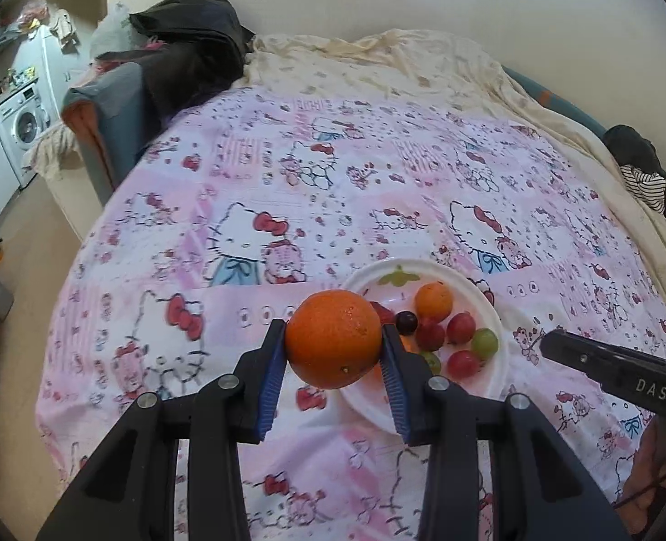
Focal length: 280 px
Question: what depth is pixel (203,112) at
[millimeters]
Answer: That's 397 millimeters.

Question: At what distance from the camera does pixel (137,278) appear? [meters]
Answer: Looks like 0.24 meters.

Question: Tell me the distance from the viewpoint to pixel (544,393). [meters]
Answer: Pixel (544,393) sits about 0.22 meters away.

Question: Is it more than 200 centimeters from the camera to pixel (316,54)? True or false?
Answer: false

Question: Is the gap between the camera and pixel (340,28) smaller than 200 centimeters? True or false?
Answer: true

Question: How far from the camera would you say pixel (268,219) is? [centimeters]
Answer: 34 centimeters or so.

